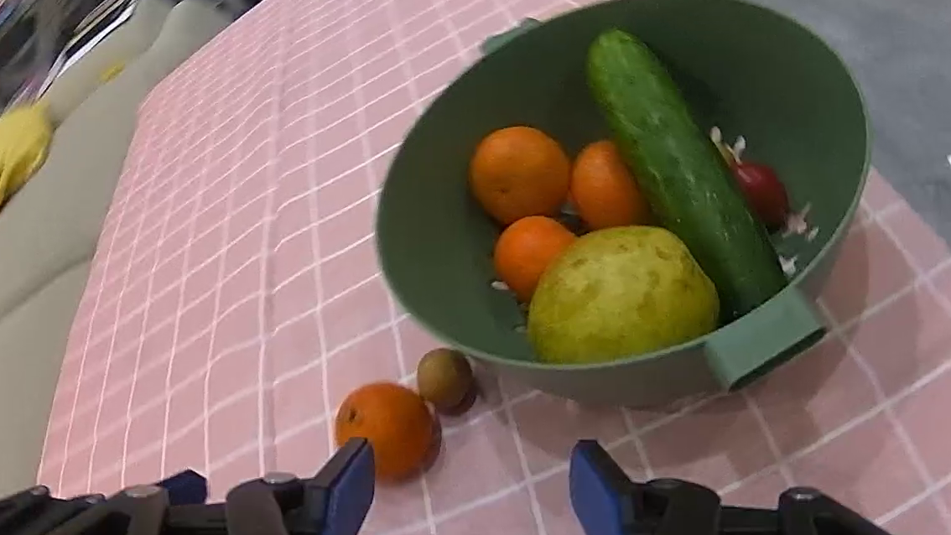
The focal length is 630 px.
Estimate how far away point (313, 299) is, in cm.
37.9
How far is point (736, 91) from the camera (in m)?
0.266
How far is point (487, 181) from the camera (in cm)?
28.3
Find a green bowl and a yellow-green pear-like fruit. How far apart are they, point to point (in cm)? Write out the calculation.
Green bowl: pixel (802, 75), depth ≈ 21.9 cm
Yellow-green pear-like fruit: pixel (623, 295), depth ≈ 20.3 cm
Offset in the image plane ≈ 12.4 cm
Depth offset = 21.9 − 20.3 = 1.6 cm
Distance = √(offset in the image plane² + depth offset²) = √(12.4² + 1.6²) = 12.5 cm
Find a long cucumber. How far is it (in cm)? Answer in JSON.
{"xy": [684, 176], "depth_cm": 23.2}
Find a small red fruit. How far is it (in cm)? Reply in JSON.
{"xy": [761, 184], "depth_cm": 24.8}
